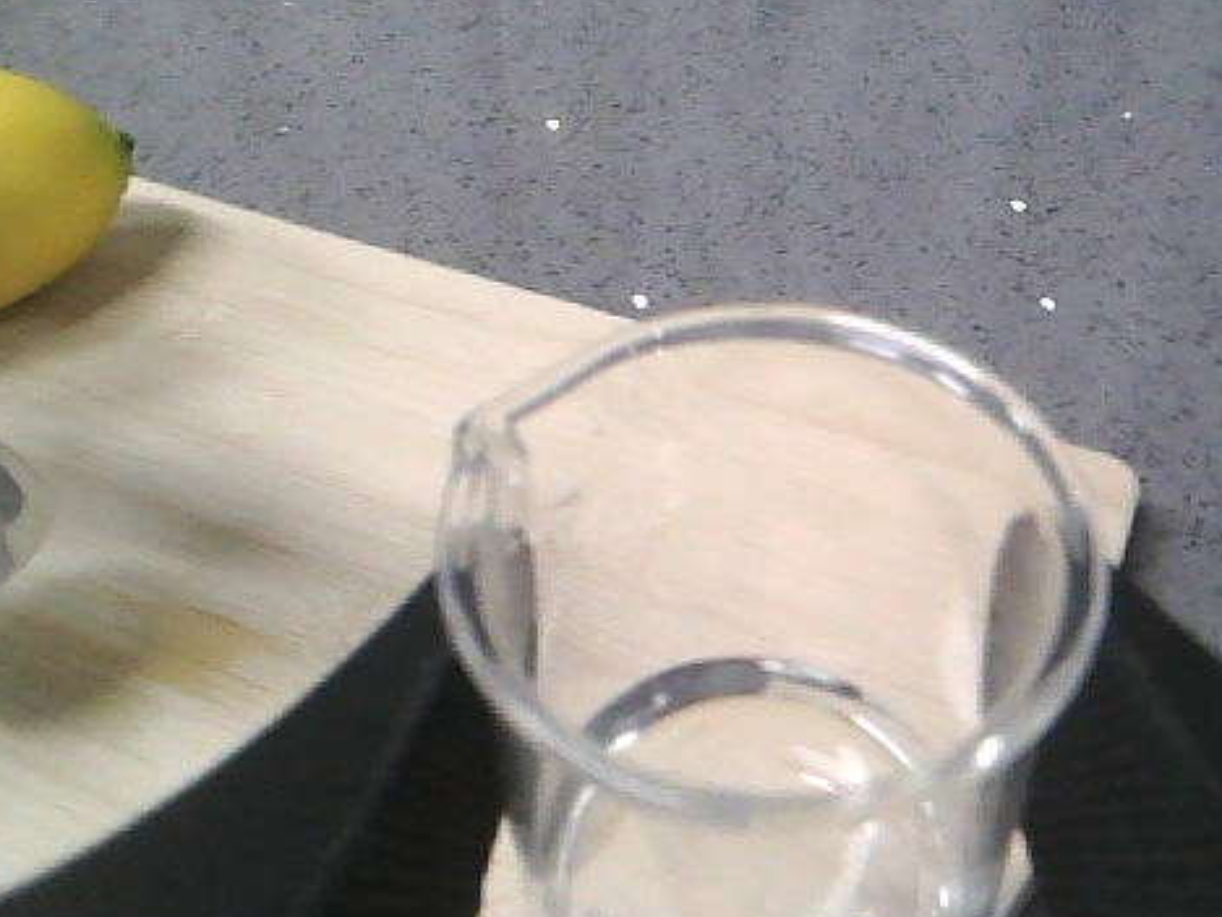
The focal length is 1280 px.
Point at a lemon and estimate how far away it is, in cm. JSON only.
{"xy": [30, 171], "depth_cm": 31.5}
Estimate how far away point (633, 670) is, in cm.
13.9
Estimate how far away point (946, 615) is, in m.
0.122
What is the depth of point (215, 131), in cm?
44.3
